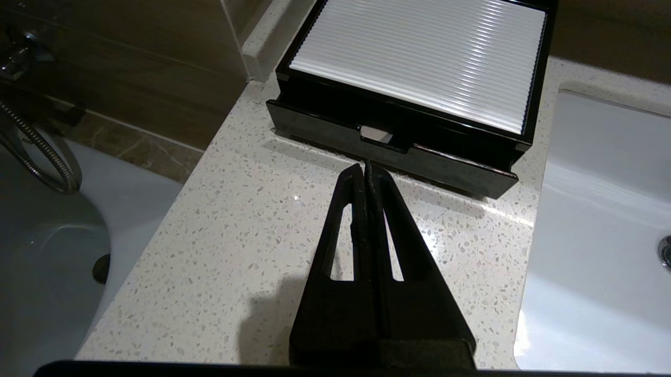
the white top panel seen at (419, 57) camera depth (cm): 29.3
point (359, 91) depth (from camera) (cm): 27.9
point (262, 51) depth value (cm): 34.2
